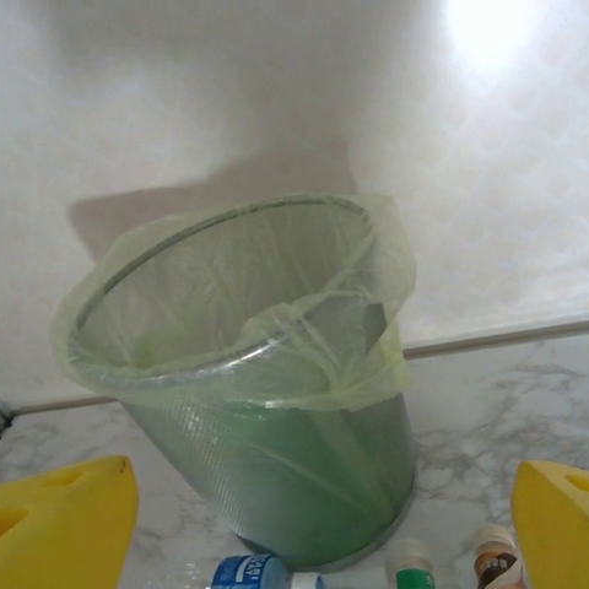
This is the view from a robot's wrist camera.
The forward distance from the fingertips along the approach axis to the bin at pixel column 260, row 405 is 185 millimetres.
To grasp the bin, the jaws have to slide left.
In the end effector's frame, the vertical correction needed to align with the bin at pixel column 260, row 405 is 121 millimetres down.
